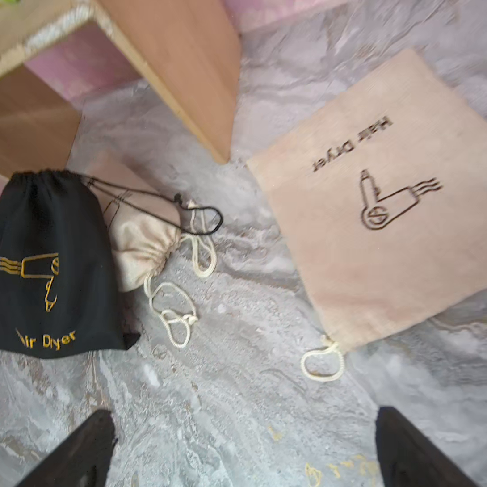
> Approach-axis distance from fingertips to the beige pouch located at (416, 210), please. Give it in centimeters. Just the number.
20.5
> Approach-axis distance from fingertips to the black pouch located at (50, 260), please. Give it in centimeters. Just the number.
24.7
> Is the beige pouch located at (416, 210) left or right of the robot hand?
right
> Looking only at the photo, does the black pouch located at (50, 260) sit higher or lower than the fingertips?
Higher.
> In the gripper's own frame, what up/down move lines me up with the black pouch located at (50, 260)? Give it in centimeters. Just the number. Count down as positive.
7.5
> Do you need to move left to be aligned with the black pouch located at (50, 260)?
Yes.
